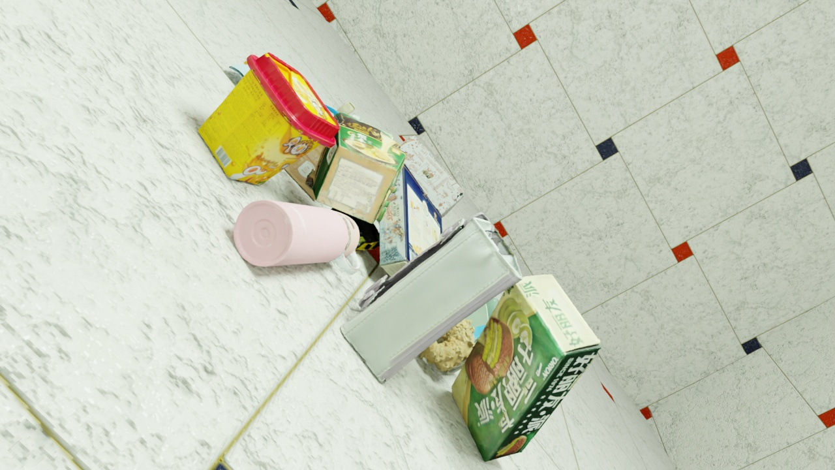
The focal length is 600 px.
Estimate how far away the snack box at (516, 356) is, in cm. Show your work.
Edges: (569, 298), (469, 430)
Actual size parallel to the image plane: about 20.6 cm
Apparent size = sqrt((569 - 469)^2 + (430 - 298)^2) = 166 px
Distance from the camera = focal length * actual size / apparent size = 600 * 20.6 / 166 = 74.5 cm
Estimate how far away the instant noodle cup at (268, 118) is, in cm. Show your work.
Edges: (248, 56), (315, 148)
Actual size parallel to the image plane: about 13.3 cm
Apparent size = sqrt((315 - 248)^2 + (148 - 56)^2) = 114 px
Distance from the camera = focal length * actual size / apparent size = 600 * 13.3 / 114 = 70.0 cm
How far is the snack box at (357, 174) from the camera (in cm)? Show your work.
Edges: (374, 127), (340, 211)
Actual size parallel to the image plane: about 11.9 cm
Apparent size = sqrt((374 - 340)^2 + (211 - 127)^2) = 91 px
Distance from the camera = focal length * actual size / apparent size = 600 * 11.9 / 91 = 78.5 cm
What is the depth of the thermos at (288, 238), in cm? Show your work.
Edges: (232, 234), (359, 234)
Actual size parallel to the image plane: about 14.2 cm
Apparent size = 359 - 232 = 127 px
Distance from the camera = focal length * actual size / apparent size = 600 * 14.2 / 127 = 67.1 cm
